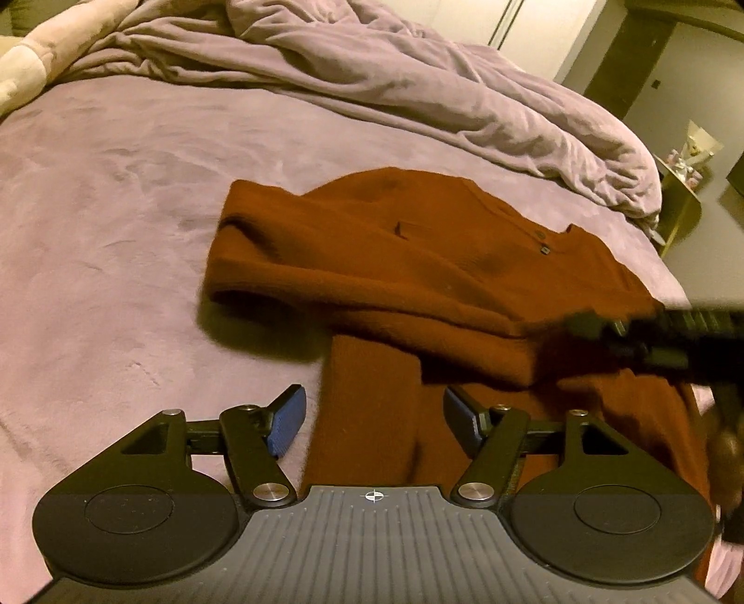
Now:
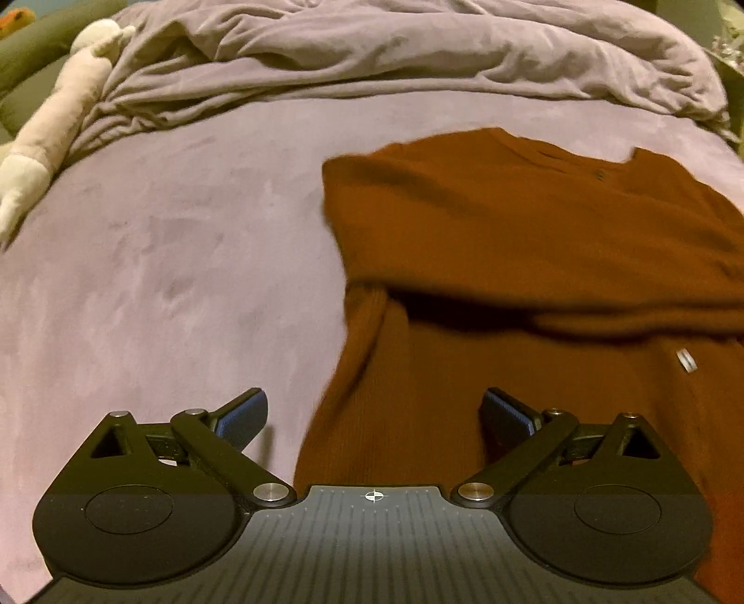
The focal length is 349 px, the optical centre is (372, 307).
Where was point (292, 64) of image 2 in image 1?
[310, 69]
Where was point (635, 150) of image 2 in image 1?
[570, 225]
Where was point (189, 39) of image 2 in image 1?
[226, 9]
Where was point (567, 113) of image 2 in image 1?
[520, 183]
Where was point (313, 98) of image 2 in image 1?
[316, 105]
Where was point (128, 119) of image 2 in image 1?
[139, 59]
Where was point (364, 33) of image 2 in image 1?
[380, 66]
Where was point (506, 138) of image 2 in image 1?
[475, 189]
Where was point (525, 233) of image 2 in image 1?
[485, 257]
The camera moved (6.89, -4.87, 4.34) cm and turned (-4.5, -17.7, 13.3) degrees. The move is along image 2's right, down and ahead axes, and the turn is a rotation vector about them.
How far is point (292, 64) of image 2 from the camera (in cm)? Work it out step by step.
Same point in image 1: (310, 69)
Lens distortion: too large to triangulate
Depth ≈ 42.2 cm
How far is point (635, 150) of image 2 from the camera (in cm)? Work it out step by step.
Same point in image 1: (570, 225)
Lens distortion: too large to triangulate
Depth ≈ 27.0 cm
